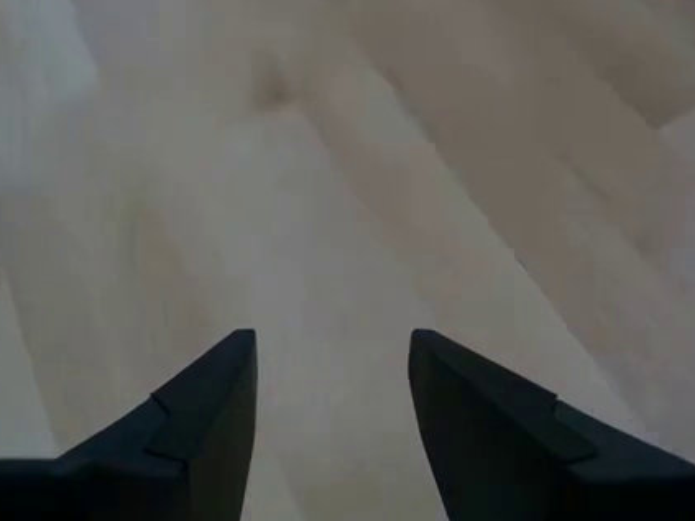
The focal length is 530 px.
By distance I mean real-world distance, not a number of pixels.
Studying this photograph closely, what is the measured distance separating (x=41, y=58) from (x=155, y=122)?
10.7cm

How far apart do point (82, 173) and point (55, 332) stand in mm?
94

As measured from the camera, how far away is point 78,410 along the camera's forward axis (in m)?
0.240

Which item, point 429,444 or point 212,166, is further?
point 212,166

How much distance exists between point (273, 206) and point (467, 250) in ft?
0.321

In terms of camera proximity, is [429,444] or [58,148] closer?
[429,444]

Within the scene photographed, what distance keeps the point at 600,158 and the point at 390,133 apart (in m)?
0.101

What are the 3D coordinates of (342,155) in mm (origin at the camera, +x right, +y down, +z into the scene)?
(-3, -55, 280)

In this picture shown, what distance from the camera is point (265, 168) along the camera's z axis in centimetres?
28.0

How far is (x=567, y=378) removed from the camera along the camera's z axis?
233 millimetres

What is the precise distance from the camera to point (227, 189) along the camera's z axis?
0.278 meters

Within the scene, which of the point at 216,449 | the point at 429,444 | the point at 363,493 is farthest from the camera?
the point at 363,493

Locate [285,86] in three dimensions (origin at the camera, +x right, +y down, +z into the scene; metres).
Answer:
(-0.036, -0.099, 0.299)

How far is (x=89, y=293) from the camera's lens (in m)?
0.262

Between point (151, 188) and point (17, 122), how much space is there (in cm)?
11.2

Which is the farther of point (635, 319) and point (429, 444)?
point (635, 319)

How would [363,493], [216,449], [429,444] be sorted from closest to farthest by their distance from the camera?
[216,449]
[429,444]
[363,493]

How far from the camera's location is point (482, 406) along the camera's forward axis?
77 mm

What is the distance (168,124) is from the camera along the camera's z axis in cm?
29.6

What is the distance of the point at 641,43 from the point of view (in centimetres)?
29.0

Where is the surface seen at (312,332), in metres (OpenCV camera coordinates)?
(-0.017, 0.033, 0.247)

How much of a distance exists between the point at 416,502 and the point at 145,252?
6.88 inches

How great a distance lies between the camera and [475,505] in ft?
0.262
